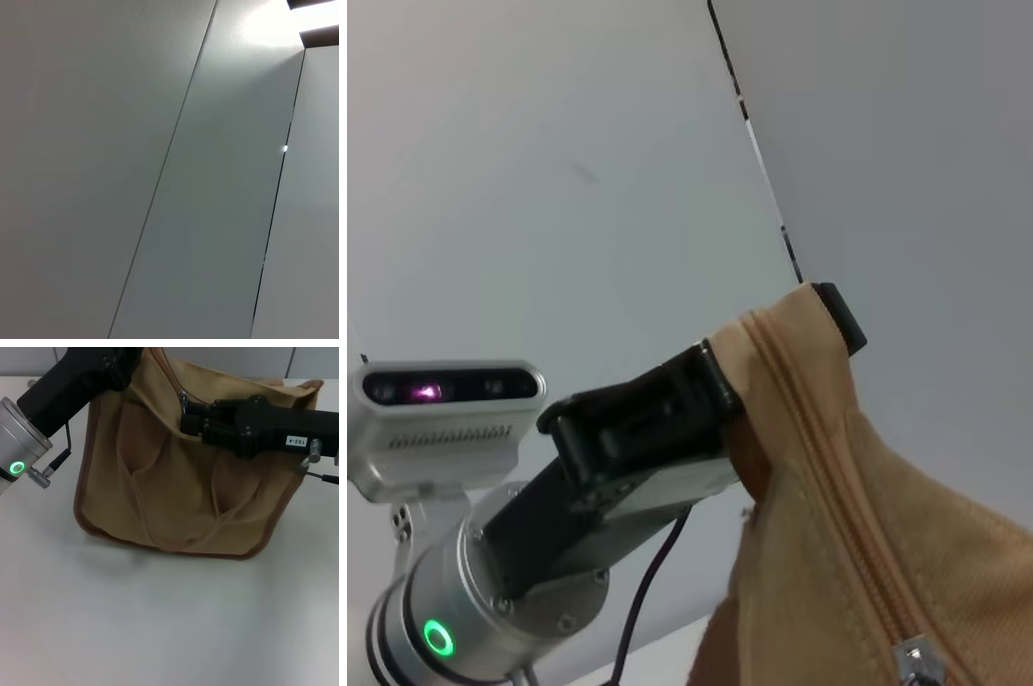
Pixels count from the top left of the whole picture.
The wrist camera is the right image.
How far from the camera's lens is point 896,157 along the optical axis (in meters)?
0.673

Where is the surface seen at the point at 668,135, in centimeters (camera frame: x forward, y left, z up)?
(78.6, 1.9, 18.9)

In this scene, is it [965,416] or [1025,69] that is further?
[965,416]

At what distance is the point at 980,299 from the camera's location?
0.652 metres

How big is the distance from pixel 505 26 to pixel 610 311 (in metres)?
0.259

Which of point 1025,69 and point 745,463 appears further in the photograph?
point 1025,69

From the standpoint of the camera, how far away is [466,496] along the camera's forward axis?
369 millimetres

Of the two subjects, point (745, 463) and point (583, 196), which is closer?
point (745, 463)

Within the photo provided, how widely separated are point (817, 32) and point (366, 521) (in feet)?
1.797

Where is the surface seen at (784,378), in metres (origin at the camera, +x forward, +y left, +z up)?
(0.203, -0.022, -0.008)

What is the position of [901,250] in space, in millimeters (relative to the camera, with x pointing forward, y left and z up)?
(704, -170, 74)

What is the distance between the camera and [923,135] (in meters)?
0.643

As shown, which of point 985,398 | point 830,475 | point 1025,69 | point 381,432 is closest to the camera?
point 830,475

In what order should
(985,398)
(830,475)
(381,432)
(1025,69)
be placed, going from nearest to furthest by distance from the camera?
(830,475)
(381,432)
(1025,69)
(985,398)

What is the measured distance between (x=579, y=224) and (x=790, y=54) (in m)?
0.231

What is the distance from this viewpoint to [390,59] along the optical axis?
72.3cm

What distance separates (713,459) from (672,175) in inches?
23.12

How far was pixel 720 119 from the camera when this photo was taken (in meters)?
0.799

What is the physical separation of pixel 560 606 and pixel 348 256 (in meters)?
0.508

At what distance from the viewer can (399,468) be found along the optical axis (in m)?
0.354

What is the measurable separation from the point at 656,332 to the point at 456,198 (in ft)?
0.687

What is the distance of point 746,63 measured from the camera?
0.789 meters

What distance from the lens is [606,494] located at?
0.736ft
